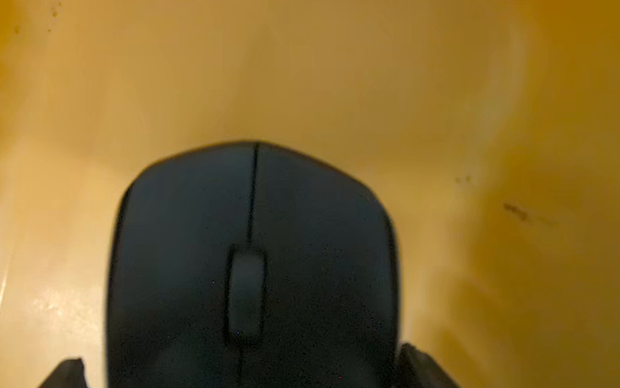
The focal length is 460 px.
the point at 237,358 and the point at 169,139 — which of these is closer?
the point at 237,358

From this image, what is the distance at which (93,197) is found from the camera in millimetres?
131

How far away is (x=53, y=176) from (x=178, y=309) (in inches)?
2.95

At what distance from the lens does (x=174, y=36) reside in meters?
0.123

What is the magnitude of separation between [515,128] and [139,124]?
0.107 meters

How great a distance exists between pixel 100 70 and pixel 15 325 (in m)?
0.079

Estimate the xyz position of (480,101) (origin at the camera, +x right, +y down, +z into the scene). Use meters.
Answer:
(0.048, -0.026, 0.141)

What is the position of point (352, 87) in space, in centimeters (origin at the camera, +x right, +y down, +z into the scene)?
(1.2, -2.9, 13.5)

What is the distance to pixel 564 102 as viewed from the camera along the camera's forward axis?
0.125 meters

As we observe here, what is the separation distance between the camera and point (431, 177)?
5.76 inches

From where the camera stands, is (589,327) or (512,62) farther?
(512,62)

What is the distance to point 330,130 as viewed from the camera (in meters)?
0.138

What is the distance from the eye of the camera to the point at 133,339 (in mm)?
80

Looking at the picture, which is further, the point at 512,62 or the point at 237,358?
the point at 512,62

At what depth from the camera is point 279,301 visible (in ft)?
0.267

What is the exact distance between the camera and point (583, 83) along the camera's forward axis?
119mm

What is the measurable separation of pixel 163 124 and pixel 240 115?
0.023 m
